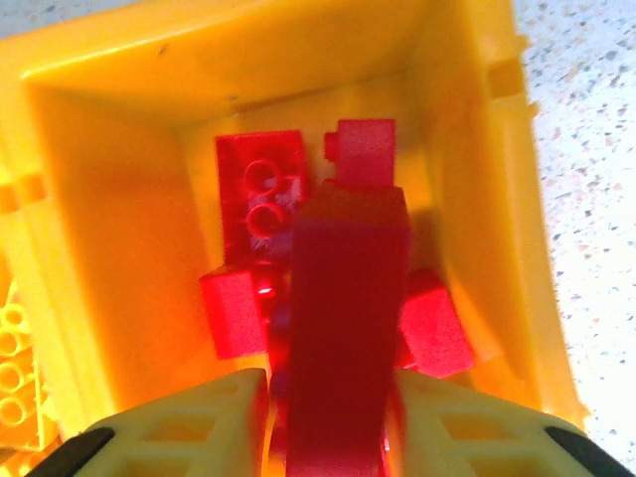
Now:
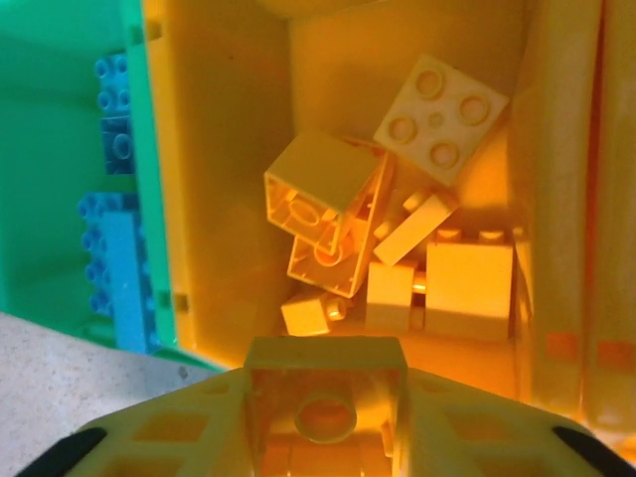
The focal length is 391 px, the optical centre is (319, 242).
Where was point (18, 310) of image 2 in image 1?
out of view
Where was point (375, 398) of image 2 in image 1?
out of view
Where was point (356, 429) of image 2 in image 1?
out of view
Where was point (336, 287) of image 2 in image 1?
[26, 445]
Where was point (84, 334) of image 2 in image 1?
out of view
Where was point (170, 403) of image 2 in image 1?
on the gripper
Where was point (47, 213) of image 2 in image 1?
out of view
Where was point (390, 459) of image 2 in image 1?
out of view
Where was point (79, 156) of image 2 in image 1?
out of view
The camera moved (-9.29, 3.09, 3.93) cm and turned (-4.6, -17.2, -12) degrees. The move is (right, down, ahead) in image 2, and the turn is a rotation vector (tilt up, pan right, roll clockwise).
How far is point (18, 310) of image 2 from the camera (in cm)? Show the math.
In image 1: out of view, so can't triangulate
Estimated depth ≈ 20.1 cm
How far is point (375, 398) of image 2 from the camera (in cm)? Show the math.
In image 1: out of view, so can't triangulate
Estimated depth ≈ 8.4 cm
